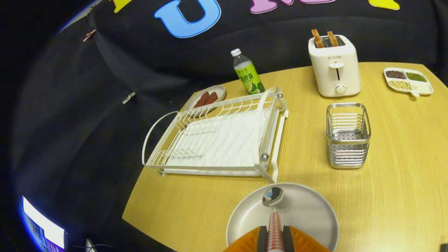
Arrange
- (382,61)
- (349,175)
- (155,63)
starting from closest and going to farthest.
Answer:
1. (349,175)
2. (382,61)
3. (155,63)

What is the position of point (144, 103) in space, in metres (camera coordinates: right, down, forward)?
(-0.539, -0.183, 1.124)

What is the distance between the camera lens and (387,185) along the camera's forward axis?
0.647 feet

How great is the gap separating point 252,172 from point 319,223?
0.601 ft

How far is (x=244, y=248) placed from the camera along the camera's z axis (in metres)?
0.09

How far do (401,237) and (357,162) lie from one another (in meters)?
0.18

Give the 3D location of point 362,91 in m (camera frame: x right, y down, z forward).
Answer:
(0.389, -0.141, 0.408)

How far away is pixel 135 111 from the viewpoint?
3.541ft

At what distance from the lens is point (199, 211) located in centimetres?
38.8

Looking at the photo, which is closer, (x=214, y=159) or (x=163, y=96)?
(x=214, y=159)

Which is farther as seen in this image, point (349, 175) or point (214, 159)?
point (214, 159)

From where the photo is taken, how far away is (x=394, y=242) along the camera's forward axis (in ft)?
0.38

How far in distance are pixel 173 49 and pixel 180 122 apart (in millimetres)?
489

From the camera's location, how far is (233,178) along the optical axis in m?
0.41

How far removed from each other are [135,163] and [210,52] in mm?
831

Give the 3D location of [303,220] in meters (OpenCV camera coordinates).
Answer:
(0.125, 0.181, 0.241)

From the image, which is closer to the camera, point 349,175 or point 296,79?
point 349,175

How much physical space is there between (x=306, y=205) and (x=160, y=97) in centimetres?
113.2

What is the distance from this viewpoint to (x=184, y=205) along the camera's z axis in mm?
431

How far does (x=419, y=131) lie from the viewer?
0.22 m

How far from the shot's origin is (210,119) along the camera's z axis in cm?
65.2

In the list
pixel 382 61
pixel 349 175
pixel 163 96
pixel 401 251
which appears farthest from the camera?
pixel 163 96

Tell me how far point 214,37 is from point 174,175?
68.9 centimetres
